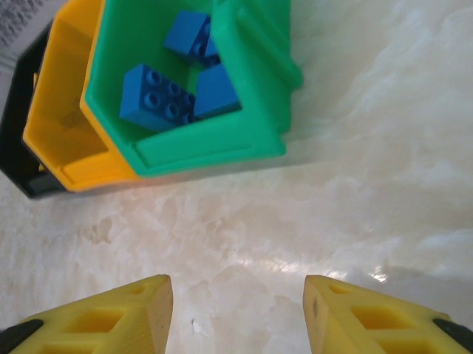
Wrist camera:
To line the gripper up with the green container at 250,29, it needs to move 6 mm to the right.
In the wrist camera image, the vertical offset of the green container at 250,29 from the gripper's pointing line is 77 mm up.
The approach depth from the fingertips to the green container at 250,29 is about 78 mm.
